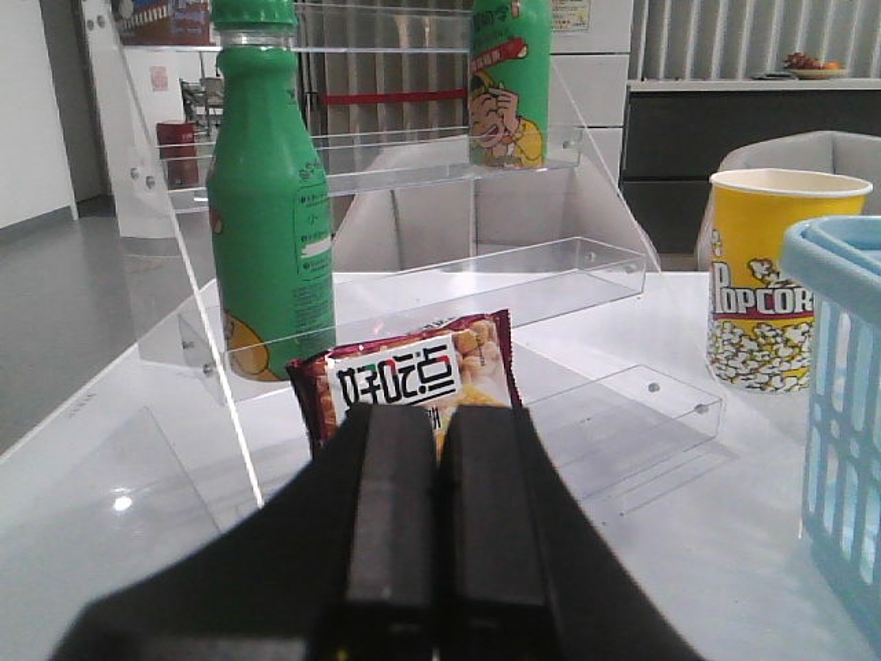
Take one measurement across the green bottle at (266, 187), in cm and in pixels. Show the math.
Physical span ≈ 6.2 cm
Opposite edges: (209, 194), (326, 181)
Apparent span = √((326 - 209)² + (194 - 181)²) = 118 px
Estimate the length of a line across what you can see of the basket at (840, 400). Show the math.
Physical span ≈ 20.0 cm
Opposite edges: (830, 216), (830, 585)
Apparent span = 585 - 216 = 369 px
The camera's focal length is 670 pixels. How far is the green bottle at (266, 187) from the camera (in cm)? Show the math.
Depth = focal length · physical span / apparent span = 670 · 6.2 / 118 = 35.2 cm
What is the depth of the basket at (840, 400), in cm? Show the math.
Depth = focal length · physical span / apparent span = 670 · 20.0 / 369 = 36.3 cm
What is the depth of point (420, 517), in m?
0.084
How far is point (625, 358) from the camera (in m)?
0.664
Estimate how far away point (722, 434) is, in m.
0.525
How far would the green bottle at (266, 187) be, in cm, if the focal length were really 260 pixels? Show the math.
Depth = focal length · physical span / apparent span = 260 · 6.2 / 118 = 13.7 cm
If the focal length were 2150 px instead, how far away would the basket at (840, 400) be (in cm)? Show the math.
Depth = focal length · physical span / apparent span = 2150 · 20.0 / 369 = 116.5 cm
